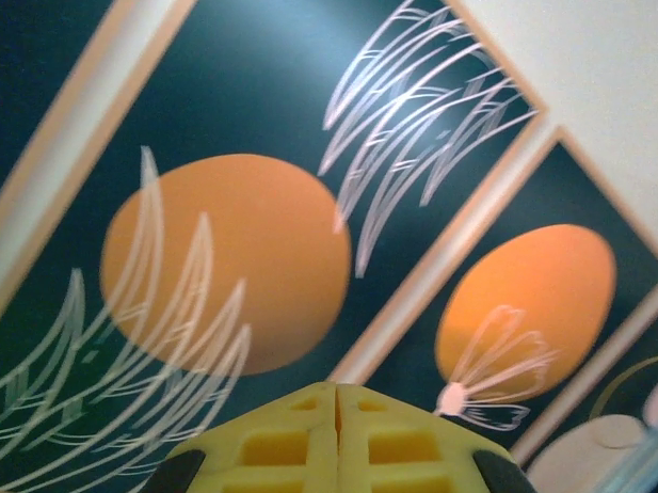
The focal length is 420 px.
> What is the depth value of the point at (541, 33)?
Roughly 15.6 inches.
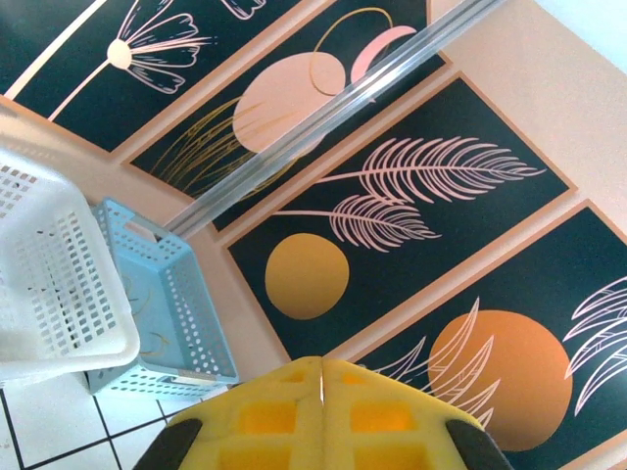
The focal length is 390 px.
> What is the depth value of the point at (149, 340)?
Roughly 23.4 inches.
